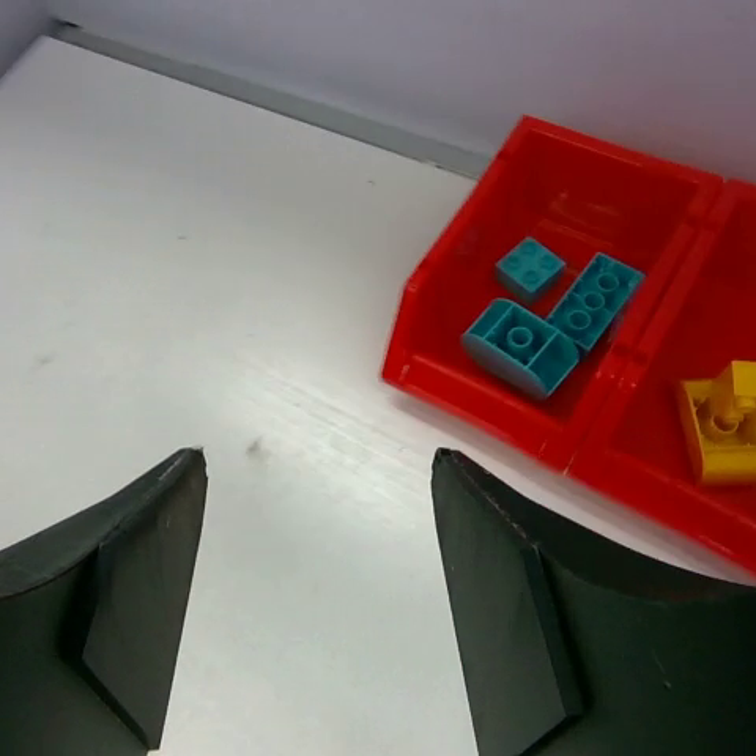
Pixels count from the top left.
> To carry the yellow lego near (725, 410) over to the grey strip near (396, 140), should the arm head toward the right side of the frame?
No
> To get closer to the yellow lego near (725, 410), which way should the gripper slide sideways in the camera's view, right or left?
Right
> Splitting the photo into two halves along a vertical line through the gripper, is the grey strip near (396, 140) found in the left or right part?
Right
